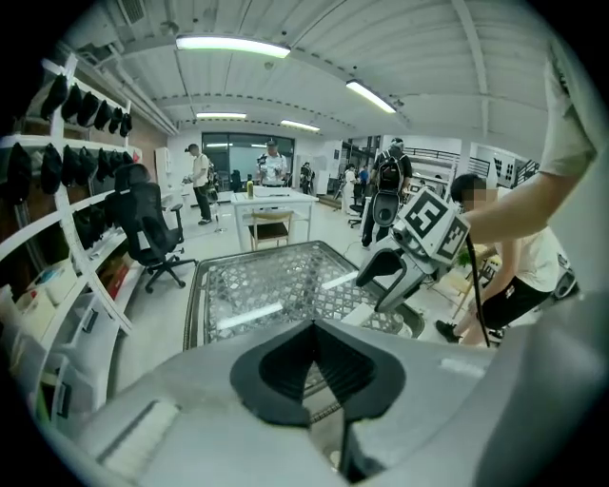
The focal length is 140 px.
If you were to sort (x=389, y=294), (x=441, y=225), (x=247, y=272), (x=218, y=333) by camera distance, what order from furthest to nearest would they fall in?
(x=247, y=272) → (x=218, y=333) → (x=389, y=294) → (x=441, y=225)

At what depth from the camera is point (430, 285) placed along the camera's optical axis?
147.8 cm

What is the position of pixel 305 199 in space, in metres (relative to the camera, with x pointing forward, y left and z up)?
(1.300, 0.019, 0.456)

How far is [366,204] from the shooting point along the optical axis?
7.427 ft

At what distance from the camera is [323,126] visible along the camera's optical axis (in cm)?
354.3

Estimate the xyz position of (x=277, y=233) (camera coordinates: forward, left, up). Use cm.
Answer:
(144.9, 31.3, 14.9)

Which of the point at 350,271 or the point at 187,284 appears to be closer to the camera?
the point at 350,271

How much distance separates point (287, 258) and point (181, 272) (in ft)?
4.952

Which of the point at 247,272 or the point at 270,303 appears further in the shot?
the point at 247,272

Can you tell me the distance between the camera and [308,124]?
3.466 m

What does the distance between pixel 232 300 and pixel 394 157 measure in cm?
196.6

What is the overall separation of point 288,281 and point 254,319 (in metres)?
0.186

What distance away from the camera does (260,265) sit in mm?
560

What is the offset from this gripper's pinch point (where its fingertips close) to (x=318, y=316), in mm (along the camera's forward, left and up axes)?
(276, -21, -141)

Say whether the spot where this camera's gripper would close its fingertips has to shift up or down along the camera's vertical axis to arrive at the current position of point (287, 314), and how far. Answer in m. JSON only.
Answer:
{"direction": "down", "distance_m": 0.134}

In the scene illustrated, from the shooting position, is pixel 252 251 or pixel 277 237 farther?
pixel 277 237

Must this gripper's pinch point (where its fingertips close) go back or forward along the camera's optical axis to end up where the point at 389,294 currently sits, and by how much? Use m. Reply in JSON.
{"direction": "forward", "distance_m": 0.086}

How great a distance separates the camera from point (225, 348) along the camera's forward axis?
6.1cm

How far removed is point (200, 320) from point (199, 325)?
0.75 inches

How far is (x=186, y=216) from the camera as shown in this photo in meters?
2.957

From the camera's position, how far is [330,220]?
338.4cm

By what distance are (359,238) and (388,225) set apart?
36.91 inches

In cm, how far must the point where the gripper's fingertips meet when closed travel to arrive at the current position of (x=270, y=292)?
37.5

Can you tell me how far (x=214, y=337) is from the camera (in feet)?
0.933

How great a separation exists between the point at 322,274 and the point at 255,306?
0.276 metres

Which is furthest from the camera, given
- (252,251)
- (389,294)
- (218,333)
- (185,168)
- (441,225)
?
(185,168)

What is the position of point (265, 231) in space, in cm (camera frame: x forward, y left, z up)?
(142.5, 43.7, 16.7)
